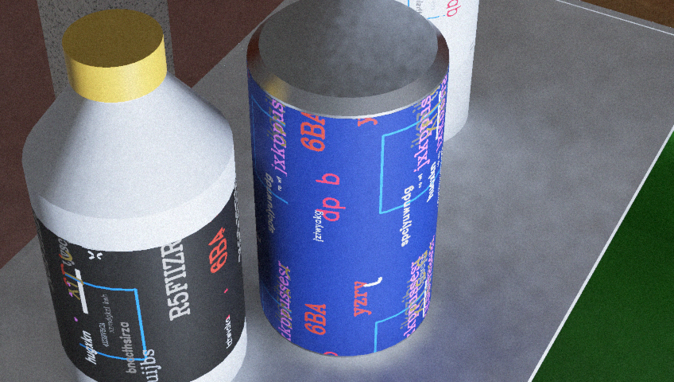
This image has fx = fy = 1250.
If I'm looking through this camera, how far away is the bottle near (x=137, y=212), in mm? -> 377 mm
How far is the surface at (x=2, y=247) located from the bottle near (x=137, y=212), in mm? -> 1832 mm
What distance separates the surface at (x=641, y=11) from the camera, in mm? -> 2021 mm
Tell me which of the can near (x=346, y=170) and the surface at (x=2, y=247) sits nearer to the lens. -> The can near (x=346, y=170)
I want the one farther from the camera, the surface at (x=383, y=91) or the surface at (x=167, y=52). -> The surface at (x=167, y=52)
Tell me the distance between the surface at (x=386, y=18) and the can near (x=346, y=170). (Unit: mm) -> 55 mm
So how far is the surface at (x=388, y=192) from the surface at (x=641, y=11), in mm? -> 1709 mm
